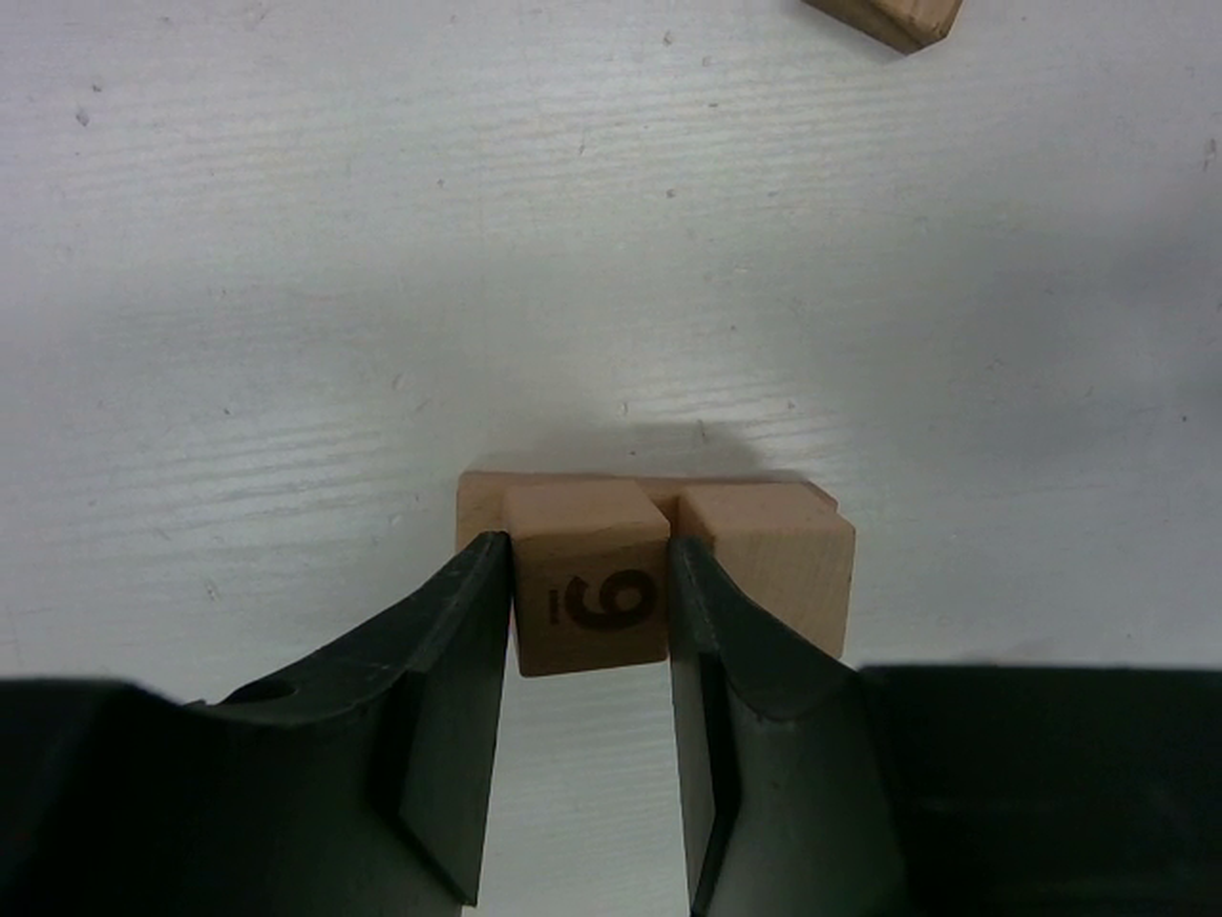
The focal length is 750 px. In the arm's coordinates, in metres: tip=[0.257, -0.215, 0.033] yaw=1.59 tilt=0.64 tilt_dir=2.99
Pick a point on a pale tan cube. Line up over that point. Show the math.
Pale tan cube: pixel (592, 602)
Spot straight below the gripper: (582, 587)
Offset right in the picture ≈ 0.001 m
Offset up in the picture ≈ 0.000 m
Picture right, in the arm's axes = (cos(yaw), sin(yaw)) = (cos(1.59), sin(1.59)) = (-0.019, 1.000)
Picture up, in the arm's axes = (-sin(yaw), cos(yaw)) = (-1.000, -0.019)
Move = offset right × picture right + offset up × picture up = 0.001 × (-0.019, 1.000) + 0.000 × (-1.000, -0.019) = (0.000, 0.001) m
New position = tip + move = (0.257, -0.215) + (0.000, 0.001) = (0.257, -0.214) m
Distance to move = √(0.000² + 0.001²) = 0.001 m
Already lined up (within 0.02 m)? 0.001 < 0.02, so yes
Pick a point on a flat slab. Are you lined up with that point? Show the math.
Flat slab: pixel (485, 503)
Spot straight below the gripper: (582, 587)
Offset right in the picture ≈ -0.019 m
Offset up in the picture ≈ 0.011 m
Picture right, in the arm's axes = (cos(yaw), sin(yaw)) = (cos(1.59), sin(1.59)) = (-0.019, 1.000)
Picture up, in the arm's axes = (-sin(yaw), cos(yaw)) = (-1.000, -0.019)
Move = offset right × picture right + offset up × picture up = -0.019 × (-0.019, 1.000) + 0.011 × (-1.000, -0.019) = (-0.011, -0.019) m
New position = tip + move = (0.257, -0.215) + (-0.011, -0.019) = (0.246, -0.234) m
Distance to move = √((-0.011)² + (-0.019)²) = 0.022 m
Lined up (within 0.02 m)? 0.022 ≥ 0.02, so no
